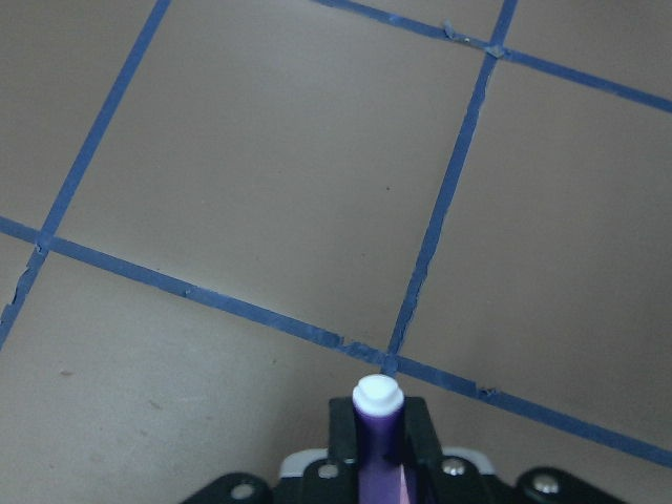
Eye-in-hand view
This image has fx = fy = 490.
Can you tell how far the spot at (512, 297) is from the camera? Report lengths in inches. Answer: 12.6 inches
Are the camera and the spot at (481, 50) separated by more than 29 inches? Answer: no
Please determine whether the spot at (542, 27) is closer to the camera than the spot at (228, 352). Answer: no
From where this photo was taken, how far away is the spot at (142, 337)? Report lengths in inches. Answer: 12.3 inches
